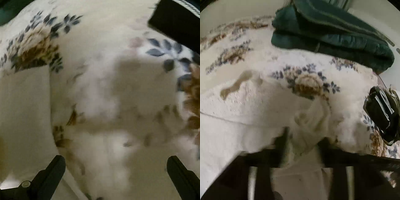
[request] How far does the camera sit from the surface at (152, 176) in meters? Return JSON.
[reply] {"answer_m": 0.126}
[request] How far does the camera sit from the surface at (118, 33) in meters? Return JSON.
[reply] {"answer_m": 0.194}
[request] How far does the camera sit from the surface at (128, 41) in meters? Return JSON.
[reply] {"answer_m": 0.186}
